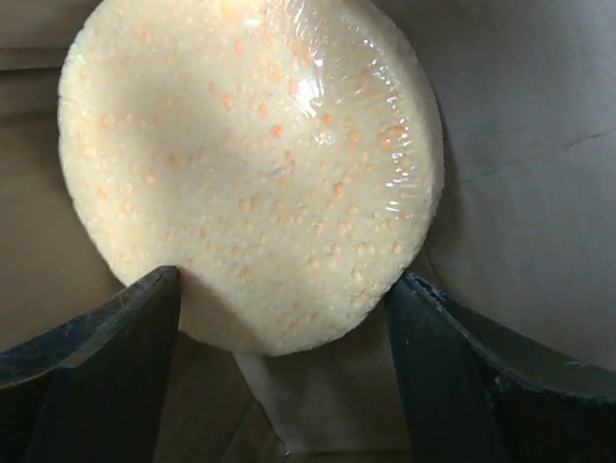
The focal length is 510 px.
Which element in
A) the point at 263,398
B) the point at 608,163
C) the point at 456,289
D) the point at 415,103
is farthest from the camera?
the point at 263,398

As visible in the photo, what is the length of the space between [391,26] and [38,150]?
10.6cm

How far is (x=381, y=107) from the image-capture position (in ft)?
0.367

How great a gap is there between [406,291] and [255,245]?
0.040 meters

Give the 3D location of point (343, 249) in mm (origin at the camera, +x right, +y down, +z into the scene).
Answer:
(9, 4, 126)

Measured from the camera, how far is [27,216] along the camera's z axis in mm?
139

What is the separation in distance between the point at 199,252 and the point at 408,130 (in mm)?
64

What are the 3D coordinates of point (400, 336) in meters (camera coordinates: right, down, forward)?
(0.024, 0.027, 0.133)

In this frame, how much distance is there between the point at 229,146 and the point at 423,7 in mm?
79

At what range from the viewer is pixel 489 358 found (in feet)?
0.272

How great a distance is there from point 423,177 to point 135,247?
8.2cm

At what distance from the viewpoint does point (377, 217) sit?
0.396ft

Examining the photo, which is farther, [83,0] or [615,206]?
[615,206]

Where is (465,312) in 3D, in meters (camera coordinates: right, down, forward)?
(0.032, 0.017, 0.107)

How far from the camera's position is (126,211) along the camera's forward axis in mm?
141

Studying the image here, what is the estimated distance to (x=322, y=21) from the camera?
10.8 centimetres

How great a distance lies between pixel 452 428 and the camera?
0.094 meters

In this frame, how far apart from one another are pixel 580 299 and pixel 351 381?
88mm

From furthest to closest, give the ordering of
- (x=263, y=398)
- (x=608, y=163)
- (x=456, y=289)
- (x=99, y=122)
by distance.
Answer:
(x=263, y=398) > (x=456, y=289) > (x=608, y=163) > (x=99, y=122)

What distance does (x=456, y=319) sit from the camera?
10.3 cm

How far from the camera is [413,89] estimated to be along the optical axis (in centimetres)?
11.2

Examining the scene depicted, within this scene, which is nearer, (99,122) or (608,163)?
(99,122)

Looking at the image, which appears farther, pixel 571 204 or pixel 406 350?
pixel 571 204
